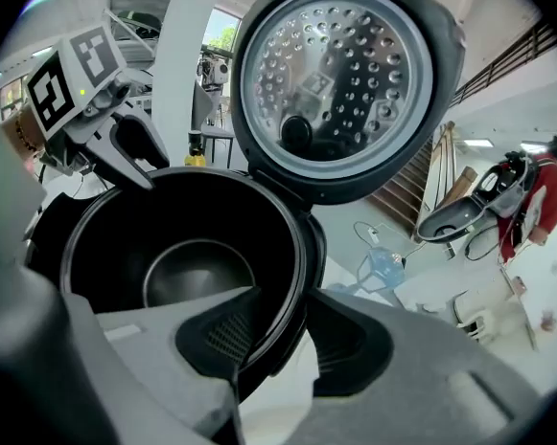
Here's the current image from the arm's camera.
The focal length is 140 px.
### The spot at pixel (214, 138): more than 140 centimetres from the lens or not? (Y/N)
N

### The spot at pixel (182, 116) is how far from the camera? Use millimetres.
770 millimetres

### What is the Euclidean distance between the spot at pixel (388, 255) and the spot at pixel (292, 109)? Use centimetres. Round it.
26 centimetres

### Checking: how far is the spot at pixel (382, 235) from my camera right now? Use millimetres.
1487 millimetres

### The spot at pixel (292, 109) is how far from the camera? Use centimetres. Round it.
15 centimetres

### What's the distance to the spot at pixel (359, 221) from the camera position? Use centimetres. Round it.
157 centimetres

